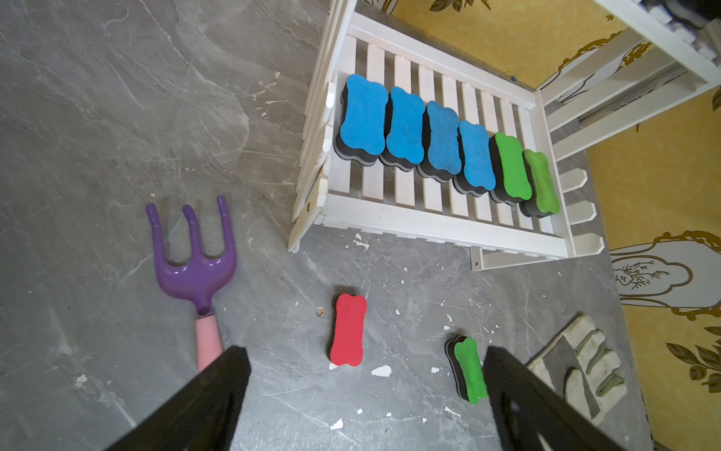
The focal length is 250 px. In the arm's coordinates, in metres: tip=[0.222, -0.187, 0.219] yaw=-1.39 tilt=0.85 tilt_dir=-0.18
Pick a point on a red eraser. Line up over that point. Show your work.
Red eraser: at (346, 337)
Where the gripper would land: (291, 325)
Error right in the picture ≈ 0.059 m
Error up in the picture ≈ -0.012 m
Picture right, in the arm's axes = (cos(yaw), sin(yaw)) = (cos(-1.39), sin(-1.39)) = (0.180, -0.984)
Picture up, in the arm's axes = (-sin(yaw), cos(yaw)) = (0.984, 0.180)
Move = error right × picture right + error up × picture up = 0.059 × (0.180, -0.984) + (-0.012) × (0.984, 0.180) = (-0.001, -0.060) m
Goal = tip + move = (0.222, -0.187) + (-0.001, -0.060) = (0.221, -0.247) m
Distance to move = √((-0.001)² + (-0.060)²) = 0.060 m
Lined up already (within 0.02 m)? 0.060 ≥ 0.02, so no
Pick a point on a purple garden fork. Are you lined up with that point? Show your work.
Purple garden fork: at (193, 280)
Where the gripper would land: (291, 325)
Error right in the picture ≈ -0.101 m
Error up in the picture ≈ 0.042 m
Picture right, in the arm's axes = (cos(yaw), sin(yaw)) = (cos(-1.39), sin(-1.39)) = (0.180, -0.984)
Picture up, in the arm's axes = (-sin(yaw), cos(yaw)) = (0.984, 0.180)
Move = error right × picture right + error up × picture up = -0.101 × (0.180, -0.984) + 0.042 × (0.984, 0.180) = (0.023, 0.107) m
Goal = tip + move = (0.222, -0.187) + (0.023, 0.107) = (0.245, -0.080) m
Distance to move = √(0.023² + 0.107²) = 0.109 m
Lined up (within 0.02 m)? 0.109 ≥ 0.02, so no
